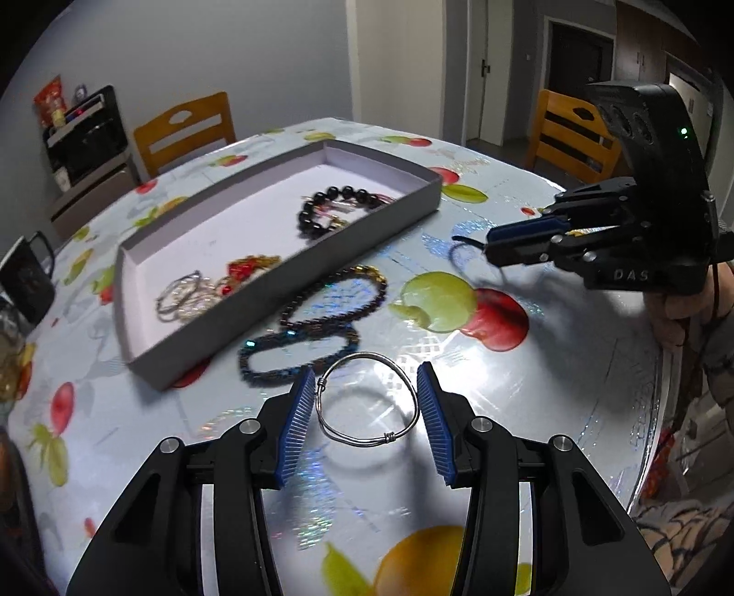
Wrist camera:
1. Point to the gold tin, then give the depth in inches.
I can't see the gold tin here.
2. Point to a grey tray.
(285, 293)
